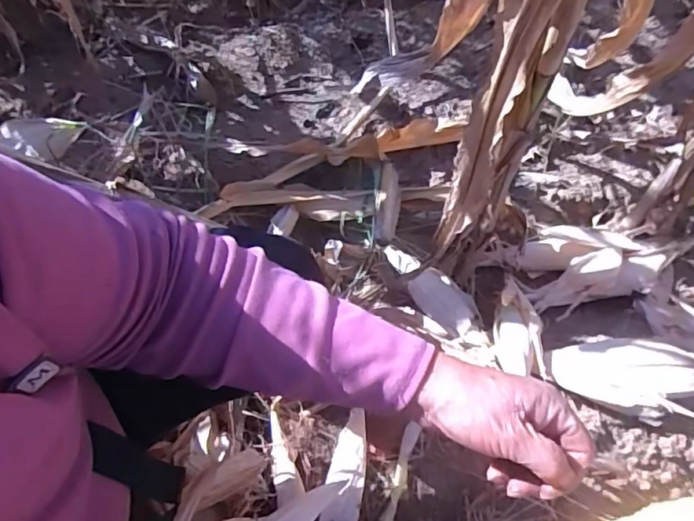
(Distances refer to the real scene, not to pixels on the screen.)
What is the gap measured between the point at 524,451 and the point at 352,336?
0.421 ft

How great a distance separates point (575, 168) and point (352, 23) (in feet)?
1.915

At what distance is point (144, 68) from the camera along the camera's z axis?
1088 mm

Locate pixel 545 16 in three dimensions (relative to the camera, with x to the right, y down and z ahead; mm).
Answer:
(178, -219, 460)

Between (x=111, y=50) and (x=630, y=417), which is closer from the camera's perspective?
(x=630, y=417)

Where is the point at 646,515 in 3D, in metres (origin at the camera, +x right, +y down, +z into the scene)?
(0.168, 0.143, 0.287)

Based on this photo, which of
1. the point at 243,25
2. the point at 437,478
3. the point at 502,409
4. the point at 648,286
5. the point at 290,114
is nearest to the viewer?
the point at 502,409

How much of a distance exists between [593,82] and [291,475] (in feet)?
2.868

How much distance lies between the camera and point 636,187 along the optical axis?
1.006 meters

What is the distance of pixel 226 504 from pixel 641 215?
0.778 meters

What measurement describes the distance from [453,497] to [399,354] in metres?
0.482

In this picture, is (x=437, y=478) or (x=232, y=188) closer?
(x=437, y=478)

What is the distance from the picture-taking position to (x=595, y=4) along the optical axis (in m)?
1.191

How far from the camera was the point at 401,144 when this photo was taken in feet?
3.265

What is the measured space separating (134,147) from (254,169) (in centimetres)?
21.9

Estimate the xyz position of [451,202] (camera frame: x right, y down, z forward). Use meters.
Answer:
(0.147, -0.082, 0.725)

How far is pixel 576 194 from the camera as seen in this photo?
983 millimetres

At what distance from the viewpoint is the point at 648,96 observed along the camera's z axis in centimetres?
103.4

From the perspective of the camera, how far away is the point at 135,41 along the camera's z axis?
1133 millimetres

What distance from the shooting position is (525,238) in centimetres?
91.3

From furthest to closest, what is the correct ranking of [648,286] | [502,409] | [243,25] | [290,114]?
[243,25], [290,114], [648,286], [502,409]

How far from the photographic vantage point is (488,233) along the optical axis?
780mm

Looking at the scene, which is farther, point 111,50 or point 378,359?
point 111,50
